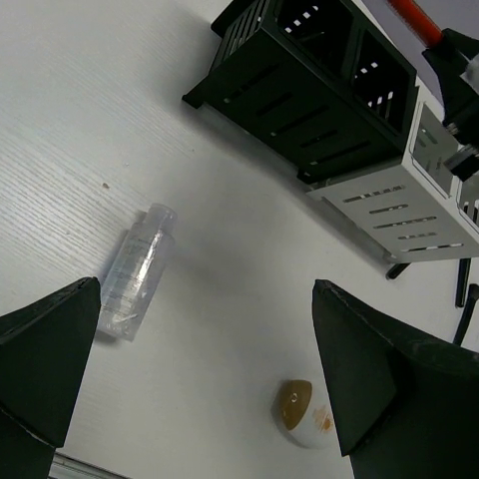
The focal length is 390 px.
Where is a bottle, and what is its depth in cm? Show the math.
Position in the image: (129, 286)
Edge pixels: (109, 333), (163, 206)
Apparent size = sqrt((163 - 109)^2 + (333 - 206)^2) = 138 px
True size: about 11.6 cm
Depth = focal length * true size / apparent size = 390 * 11.6 / 138 = 32.8 cm
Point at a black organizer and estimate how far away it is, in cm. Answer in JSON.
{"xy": [306, 75], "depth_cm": 32.2}
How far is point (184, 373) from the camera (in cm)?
37.0
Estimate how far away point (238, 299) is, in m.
0.411
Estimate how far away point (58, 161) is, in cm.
32.9
